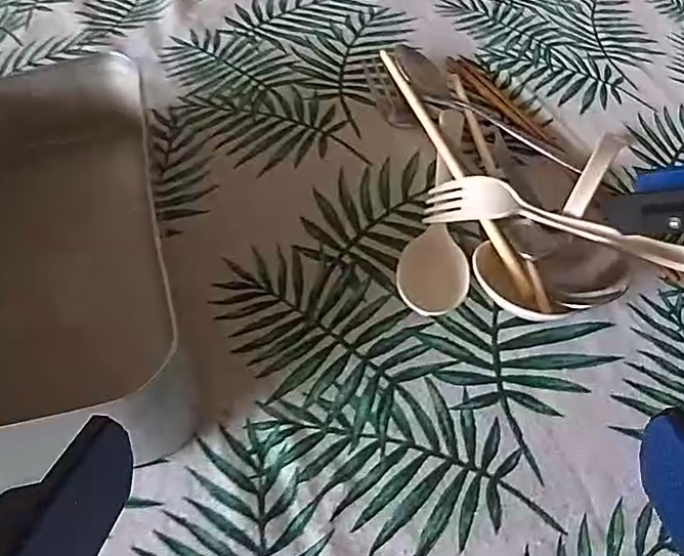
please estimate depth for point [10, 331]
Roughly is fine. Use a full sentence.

The camera sees point [10, 331] at a depth of 10 in.

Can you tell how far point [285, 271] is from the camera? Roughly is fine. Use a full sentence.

Point [285, 271] lies at roughly 11 in from the camera.

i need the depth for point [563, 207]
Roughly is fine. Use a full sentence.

Point [563, 207] is at a depth of 13 in.

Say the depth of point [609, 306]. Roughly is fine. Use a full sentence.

From where the picture was taken, point [609, 306] is about 11 in away.

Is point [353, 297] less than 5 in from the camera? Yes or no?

No

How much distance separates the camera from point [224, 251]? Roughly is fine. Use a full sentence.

The camera is separated from point [224, 251] by 12 in.

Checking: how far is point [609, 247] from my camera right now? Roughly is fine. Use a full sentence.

Measured from the camera, point [609, 247] is 12 in away.

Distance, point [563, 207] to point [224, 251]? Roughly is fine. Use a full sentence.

Point [224, 251] lies at a distance from point [563, 207] of about 7 in.

